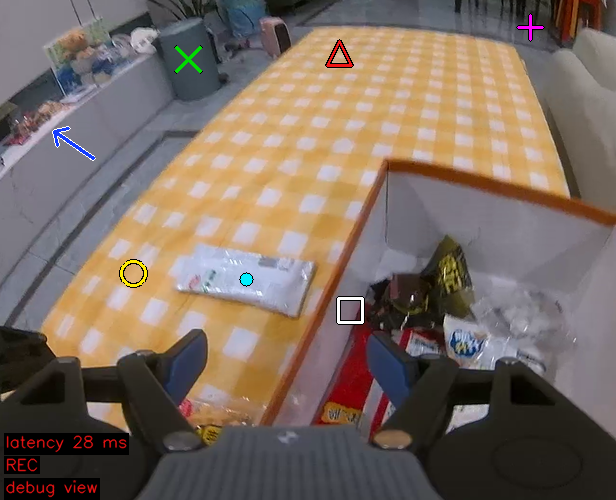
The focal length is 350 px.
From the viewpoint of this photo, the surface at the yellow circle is 38.8 cm away.
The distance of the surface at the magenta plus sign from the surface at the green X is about 281.4 cm.
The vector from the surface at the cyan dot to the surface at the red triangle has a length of 64.8 cm.
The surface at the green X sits 147.1 cm from the camera.
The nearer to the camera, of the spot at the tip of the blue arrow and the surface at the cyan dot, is the surface at the cyan dot.
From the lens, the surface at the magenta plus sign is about 221.8 cm away.
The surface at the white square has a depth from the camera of 27.5 cm.
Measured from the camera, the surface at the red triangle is 75.1 cm away.
